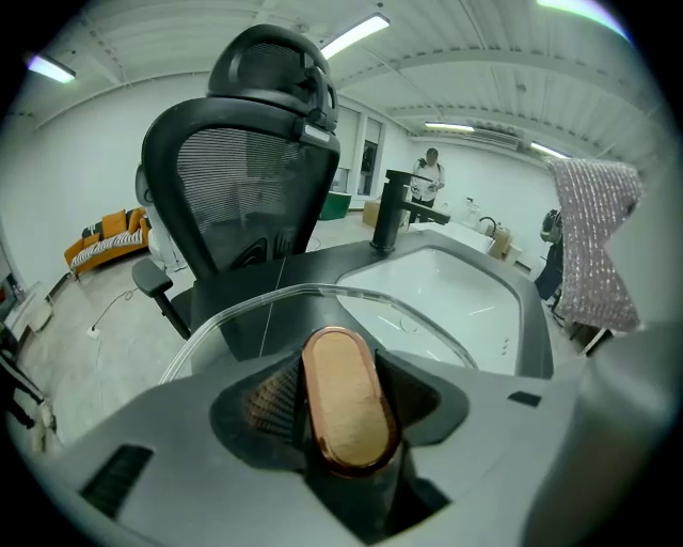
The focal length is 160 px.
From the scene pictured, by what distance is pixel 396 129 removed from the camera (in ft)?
11.541

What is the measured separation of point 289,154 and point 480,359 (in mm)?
468

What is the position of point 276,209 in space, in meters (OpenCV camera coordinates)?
(-0.160, -0.149, 0.364)

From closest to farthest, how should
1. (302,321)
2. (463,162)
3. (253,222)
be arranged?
(302,321), (253,222), (463,162)

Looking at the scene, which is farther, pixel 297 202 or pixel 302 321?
pixel 297 202

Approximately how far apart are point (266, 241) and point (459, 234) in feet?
5.532

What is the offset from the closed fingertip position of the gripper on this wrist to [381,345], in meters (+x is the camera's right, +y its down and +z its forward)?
(0.034, 0.027, 0.051)

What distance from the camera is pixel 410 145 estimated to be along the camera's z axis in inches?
157.87

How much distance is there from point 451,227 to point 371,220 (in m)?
1.733

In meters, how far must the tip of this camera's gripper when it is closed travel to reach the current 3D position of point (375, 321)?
0.090

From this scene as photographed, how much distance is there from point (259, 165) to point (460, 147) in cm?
518.7

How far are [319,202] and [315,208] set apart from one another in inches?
1.03

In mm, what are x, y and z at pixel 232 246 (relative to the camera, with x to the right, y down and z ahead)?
(-216, -49, 279)

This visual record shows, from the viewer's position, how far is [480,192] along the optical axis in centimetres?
304.6

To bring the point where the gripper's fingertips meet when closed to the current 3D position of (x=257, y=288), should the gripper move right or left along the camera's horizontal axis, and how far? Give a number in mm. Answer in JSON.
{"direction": "left", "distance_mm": 126}

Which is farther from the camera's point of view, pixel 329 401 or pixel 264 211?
pixel 264 211

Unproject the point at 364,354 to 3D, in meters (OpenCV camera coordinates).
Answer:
(0.013, 0.048, 0.087)

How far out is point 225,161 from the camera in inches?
6.73

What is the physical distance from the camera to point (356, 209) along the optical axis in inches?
166.66

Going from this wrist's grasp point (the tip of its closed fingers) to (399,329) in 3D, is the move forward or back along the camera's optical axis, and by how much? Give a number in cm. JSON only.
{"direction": "forward", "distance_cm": 7.7}

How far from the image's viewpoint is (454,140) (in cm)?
294.9

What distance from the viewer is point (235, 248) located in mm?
290

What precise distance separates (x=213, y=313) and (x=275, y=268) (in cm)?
12.0

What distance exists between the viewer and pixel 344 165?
3600 mm

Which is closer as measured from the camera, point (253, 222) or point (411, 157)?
point (253, 222)

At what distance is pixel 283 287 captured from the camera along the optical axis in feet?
0.722

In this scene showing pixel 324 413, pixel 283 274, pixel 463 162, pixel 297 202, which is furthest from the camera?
pixel 463 162
